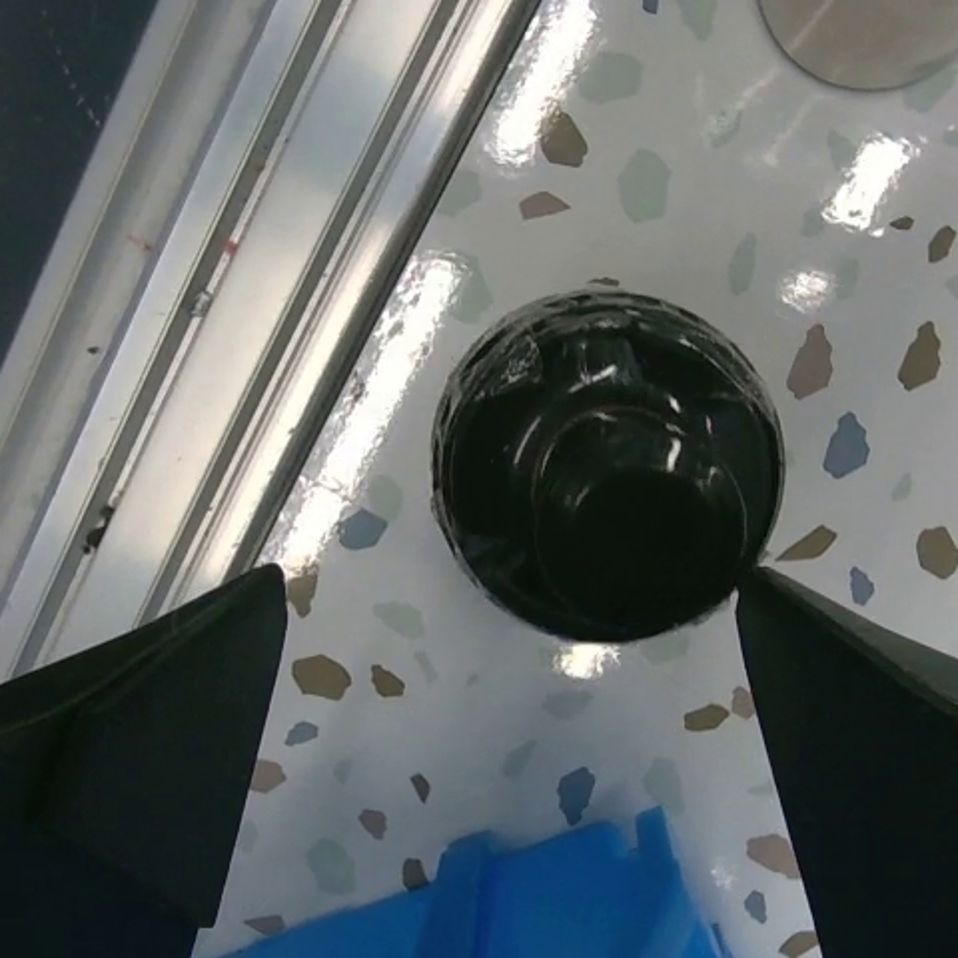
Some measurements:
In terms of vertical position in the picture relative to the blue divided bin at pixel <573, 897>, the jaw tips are further up.
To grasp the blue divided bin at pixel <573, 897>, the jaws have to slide right.
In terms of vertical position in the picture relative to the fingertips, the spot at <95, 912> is further down.
